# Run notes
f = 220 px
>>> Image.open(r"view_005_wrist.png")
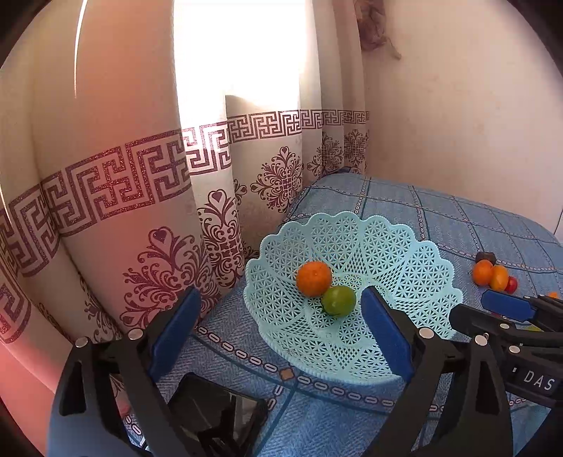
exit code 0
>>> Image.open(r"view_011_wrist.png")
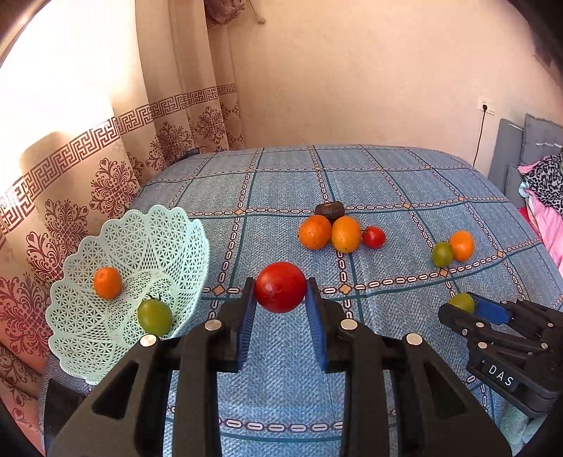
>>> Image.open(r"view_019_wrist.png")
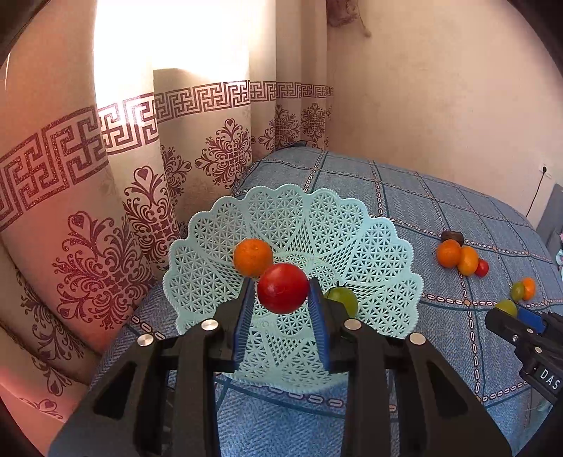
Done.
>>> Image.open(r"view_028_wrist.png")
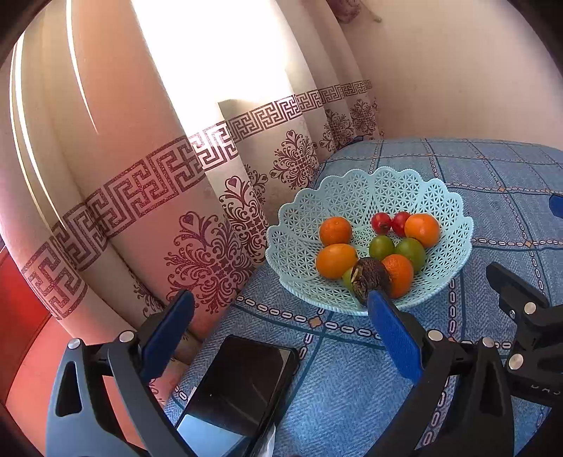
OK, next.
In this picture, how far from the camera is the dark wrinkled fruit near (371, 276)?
In this image, the depth of the dark wrinkled fruit near (371, 276) is roughly 14.6 cm.
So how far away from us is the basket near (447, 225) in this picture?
In camera coordinates, the basket near (447, 225) has a depth of 17.5 cm.
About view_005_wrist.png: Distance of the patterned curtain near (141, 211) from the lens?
The patterned curtain near (141, 211) is at a depth of 13.6 cm.
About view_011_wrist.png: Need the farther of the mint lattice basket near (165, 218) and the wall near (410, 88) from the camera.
Of the mint lattice basket near (165, 218) and the wall near (410, 88), the more remote from the camera is the wall.
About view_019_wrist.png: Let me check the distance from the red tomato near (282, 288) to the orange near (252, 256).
distance from the red tomato near (282, 288) to the orange near (252, 256) is roughly 9.5 cm
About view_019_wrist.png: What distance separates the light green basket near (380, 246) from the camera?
The distance between the lens and the light green basket near (380, 246) is 20.4 cm.
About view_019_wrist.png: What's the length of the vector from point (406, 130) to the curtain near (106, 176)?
The straight-line distance between point (406, 130) and the curtain near (106, 176) is 117.9 cm.
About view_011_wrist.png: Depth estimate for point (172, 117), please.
From the lens, point (172, 117) is about 49.7 cm away.
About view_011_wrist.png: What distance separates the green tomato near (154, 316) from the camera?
As far as I can tell, the green tomato near (154, 316) is 15.3 cm from the camera.
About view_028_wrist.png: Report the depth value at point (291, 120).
The distance from the camera to point (291, 120) is 39.4 cm.
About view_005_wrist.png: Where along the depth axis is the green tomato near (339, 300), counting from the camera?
From where the picture was taken, the green tomato near (339, 300) is about 18.7 cm away.
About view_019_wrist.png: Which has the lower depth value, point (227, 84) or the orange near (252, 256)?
Depth-wise, of point (227, 84) and the orange near (252, 256), the nearer is the orange near (252, 256).
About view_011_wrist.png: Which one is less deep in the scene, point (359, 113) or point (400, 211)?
In the comparison between point (359, 113) and point (400, 211), the closer to the camera is point (400, 211).
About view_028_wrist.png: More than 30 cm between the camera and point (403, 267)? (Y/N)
N
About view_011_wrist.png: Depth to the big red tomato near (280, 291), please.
The distance between the lens and the big red tomato near (280, 291) is 10.7 cm.
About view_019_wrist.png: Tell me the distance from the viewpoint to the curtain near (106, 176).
The curtain near (106, 176) is at a depth of 11.8 cm.
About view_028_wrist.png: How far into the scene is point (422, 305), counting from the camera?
Along the camera's viewing axis, point (422, 305) is 15.3 cm out.
